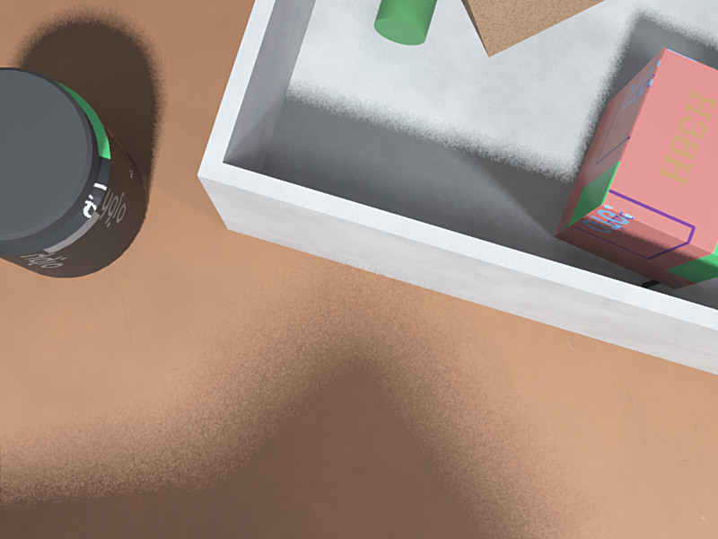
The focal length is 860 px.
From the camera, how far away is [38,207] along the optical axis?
369mm

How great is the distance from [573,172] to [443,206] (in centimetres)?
7.7

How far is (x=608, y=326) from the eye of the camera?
0.43 m

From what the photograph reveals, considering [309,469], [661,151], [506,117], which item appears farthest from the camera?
[506,117]

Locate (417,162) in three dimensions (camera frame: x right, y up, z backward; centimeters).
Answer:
(3.3, 6.1, -48.6)

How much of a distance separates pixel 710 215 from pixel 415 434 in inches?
7.43

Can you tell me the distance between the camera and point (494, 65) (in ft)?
1.63

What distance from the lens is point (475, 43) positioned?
19.57 inches

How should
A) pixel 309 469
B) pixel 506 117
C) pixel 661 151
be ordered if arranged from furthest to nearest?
pixel 506 117 → pixel 309 469 → pixel 661 151

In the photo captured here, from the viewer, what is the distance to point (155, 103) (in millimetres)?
487

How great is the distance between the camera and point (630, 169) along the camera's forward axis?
40.2 cm

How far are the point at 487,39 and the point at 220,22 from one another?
163mm

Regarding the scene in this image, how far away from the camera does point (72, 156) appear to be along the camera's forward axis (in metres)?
0.37

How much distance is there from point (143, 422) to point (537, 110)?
28.2 cm

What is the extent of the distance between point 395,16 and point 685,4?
179 mm

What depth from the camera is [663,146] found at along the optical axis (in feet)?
1.33

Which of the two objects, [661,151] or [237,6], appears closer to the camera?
[661,151]

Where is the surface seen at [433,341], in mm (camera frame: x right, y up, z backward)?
(41, -40, -474)

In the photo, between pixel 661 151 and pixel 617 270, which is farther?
pixel 617 270

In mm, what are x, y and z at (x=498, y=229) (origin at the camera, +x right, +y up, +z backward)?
(79, 23, -482)

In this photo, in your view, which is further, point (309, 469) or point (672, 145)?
point (309, 469)

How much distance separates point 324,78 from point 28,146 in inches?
7.08

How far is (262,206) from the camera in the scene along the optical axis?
38.4 centimetres
